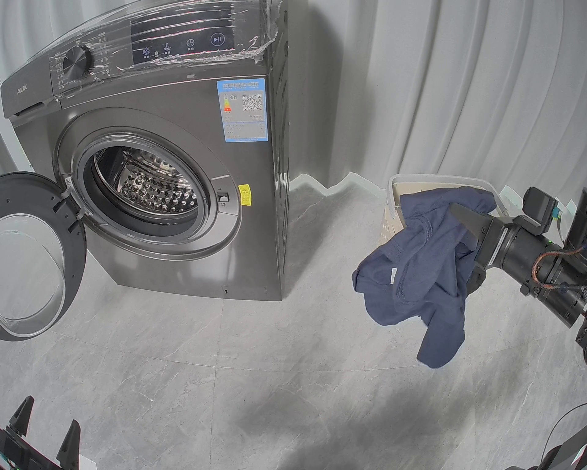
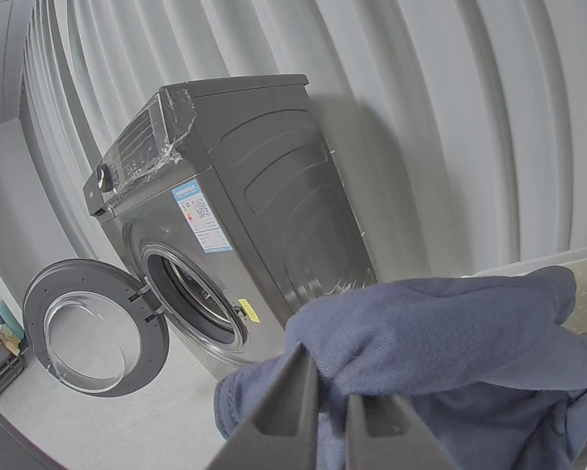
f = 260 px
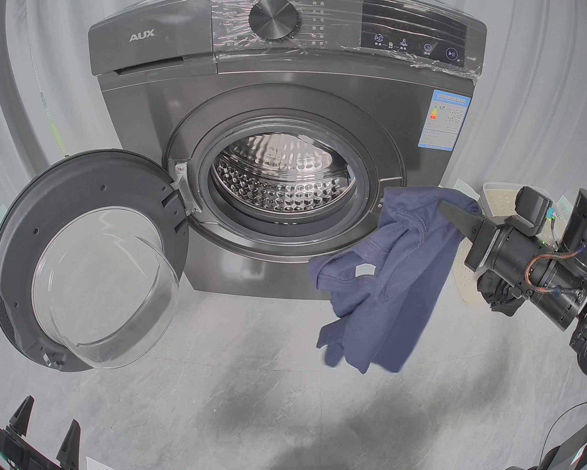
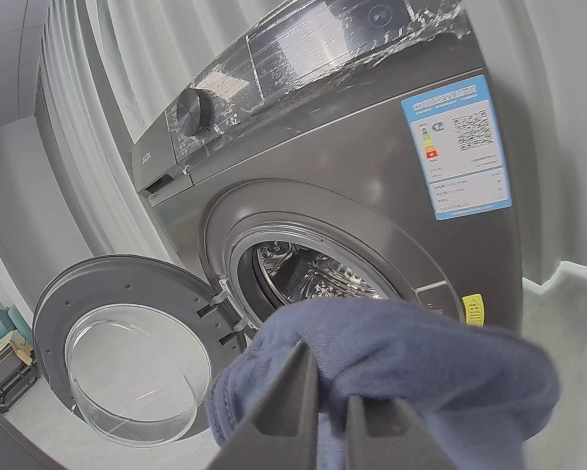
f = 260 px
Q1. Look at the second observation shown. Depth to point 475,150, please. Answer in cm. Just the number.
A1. 56.4

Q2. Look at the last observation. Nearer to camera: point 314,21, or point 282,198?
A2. point 314,21

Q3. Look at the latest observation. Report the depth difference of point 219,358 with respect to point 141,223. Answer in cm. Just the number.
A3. -94.8

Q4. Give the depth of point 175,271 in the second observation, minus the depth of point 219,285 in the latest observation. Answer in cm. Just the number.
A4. 19.7

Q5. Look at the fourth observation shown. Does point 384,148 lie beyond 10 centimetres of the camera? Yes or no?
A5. yes

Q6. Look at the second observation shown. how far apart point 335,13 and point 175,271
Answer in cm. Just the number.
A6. 87.5

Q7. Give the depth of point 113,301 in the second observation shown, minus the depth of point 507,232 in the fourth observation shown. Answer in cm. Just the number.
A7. 47.1

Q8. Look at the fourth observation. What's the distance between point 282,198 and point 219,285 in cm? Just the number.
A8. 30.4

